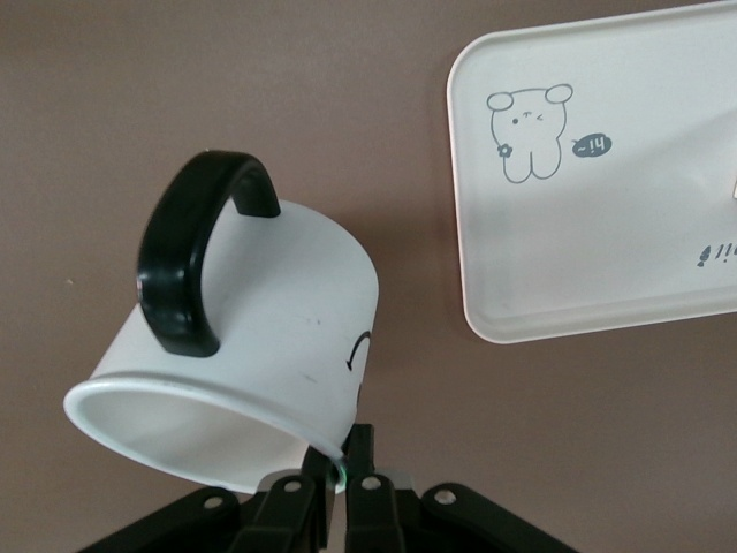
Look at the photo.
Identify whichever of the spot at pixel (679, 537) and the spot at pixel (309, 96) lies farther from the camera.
spot at pixel (679, 537)

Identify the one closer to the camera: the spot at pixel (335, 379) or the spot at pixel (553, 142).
spot at pixel (335, 379)

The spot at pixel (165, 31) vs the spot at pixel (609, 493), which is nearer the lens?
spot at pixel (165, 31)

